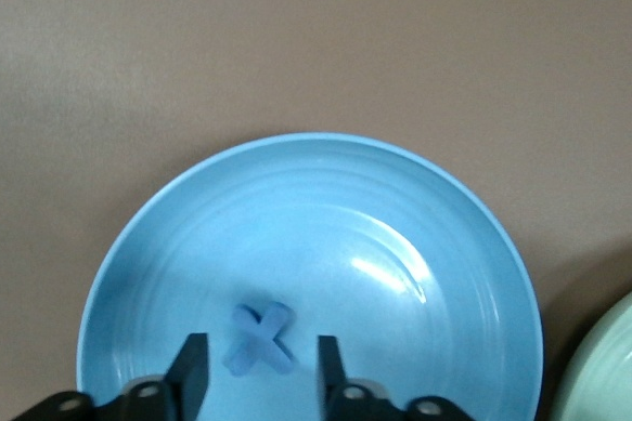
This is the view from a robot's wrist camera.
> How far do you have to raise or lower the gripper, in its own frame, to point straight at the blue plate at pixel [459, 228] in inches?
2.1 in up in the wrist view.
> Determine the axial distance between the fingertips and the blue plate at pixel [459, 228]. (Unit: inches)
Approximately 1.0 in.
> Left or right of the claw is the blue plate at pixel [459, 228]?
From what I can see, right.
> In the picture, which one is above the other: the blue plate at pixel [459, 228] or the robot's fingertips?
The blue plate at pixel [459, 228] appears above the robot's fingertips in the picture.
